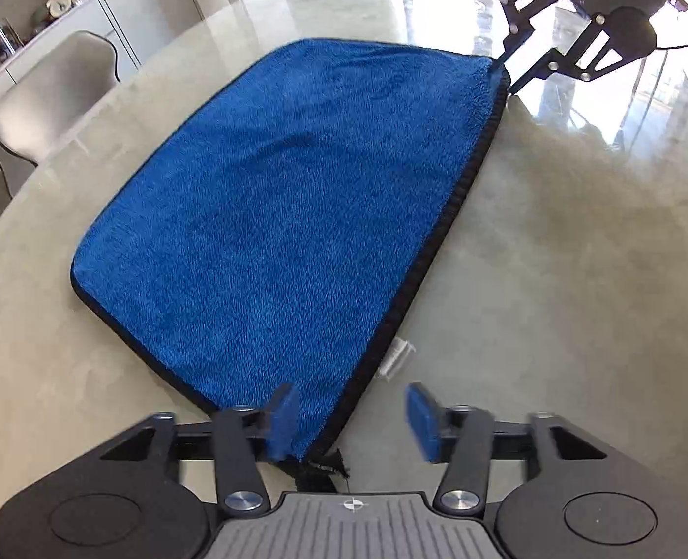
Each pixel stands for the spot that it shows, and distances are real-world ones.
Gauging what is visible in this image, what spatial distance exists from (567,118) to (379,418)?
27.4 cm

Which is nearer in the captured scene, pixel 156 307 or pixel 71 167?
pixel 156 307

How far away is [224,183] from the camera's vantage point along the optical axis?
0.850 feet

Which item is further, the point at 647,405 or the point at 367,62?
the point at 367,62

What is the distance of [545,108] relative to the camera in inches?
9.99

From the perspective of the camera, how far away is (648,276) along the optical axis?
0.545 feet

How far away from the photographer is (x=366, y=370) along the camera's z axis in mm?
170

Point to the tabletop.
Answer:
[596, 88]

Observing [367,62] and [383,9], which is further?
[383,9]

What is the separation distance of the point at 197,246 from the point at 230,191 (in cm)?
4.8

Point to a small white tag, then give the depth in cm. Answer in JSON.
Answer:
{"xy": [396, 355], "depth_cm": 17.5}

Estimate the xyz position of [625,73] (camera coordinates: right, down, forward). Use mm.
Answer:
(318, -247, 281)

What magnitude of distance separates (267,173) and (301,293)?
106 millimetres

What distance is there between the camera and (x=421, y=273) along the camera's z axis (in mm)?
192

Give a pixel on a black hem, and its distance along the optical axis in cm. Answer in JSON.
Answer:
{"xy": [427, 257], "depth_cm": 19.6}

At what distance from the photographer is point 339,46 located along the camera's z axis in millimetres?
350

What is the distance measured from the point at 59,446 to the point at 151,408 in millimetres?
97

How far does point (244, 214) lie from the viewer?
23.8cm

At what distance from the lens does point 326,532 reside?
1.98 inches

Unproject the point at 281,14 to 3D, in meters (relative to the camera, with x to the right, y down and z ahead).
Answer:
(-0.105, -0.440, 0.489)
